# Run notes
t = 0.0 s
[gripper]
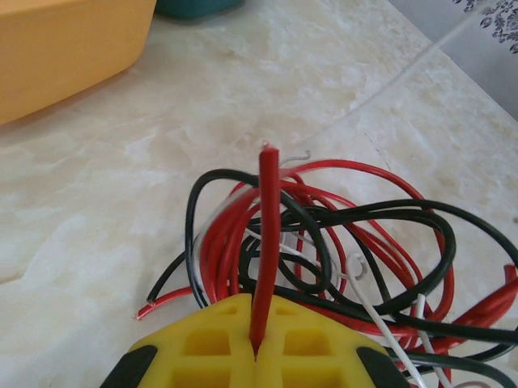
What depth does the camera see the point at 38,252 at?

12.6 centimetres

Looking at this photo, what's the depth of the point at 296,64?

28.2 centimetres

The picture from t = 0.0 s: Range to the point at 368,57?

35.0 centimetres

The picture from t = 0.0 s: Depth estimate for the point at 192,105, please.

20.4 centimetres

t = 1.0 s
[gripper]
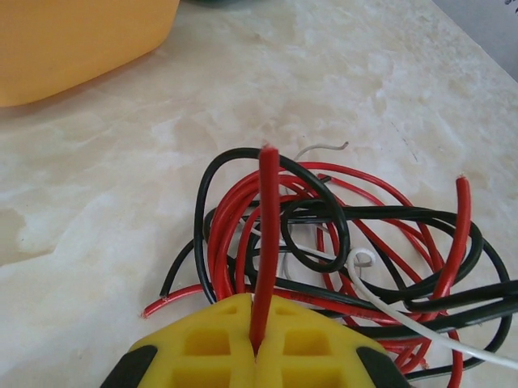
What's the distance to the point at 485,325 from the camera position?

18.9 centimetres

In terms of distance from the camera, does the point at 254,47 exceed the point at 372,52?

no

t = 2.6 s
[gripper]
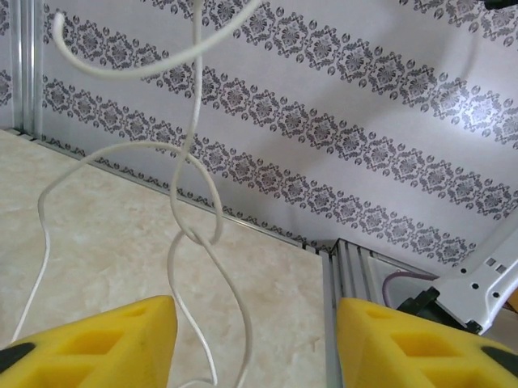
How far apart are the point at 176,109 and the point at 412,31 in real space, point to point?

43.7 centimetres

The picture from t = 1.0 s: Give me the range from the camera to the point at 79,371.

10.8 centimetres

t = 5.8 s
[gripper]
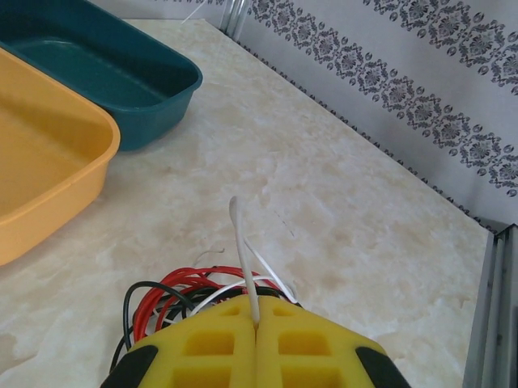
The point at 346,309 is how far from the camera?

31.1 centimetres

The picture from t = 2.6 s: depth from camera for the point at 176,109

63.4 centimetres

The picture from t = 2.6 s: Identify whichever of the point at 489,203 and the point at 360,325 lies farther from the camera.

the point at 489,203

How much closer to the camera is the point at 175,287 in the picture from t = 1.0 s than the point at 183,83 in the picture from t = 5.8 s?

27.5 centimetres

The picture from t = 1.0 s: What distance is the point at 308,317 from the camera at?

7.7 centimetres

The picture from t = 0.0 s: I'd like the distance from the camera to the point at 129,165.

16.4 centimetres

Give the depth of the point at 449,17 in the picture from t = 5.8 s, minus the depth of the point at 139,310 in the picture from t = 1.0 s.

39.7 centimetres

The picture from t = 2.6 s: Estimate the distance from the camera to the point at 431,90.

53.8 centimetres

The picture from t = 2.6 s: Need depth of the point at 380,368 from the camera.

6.4 centimetres

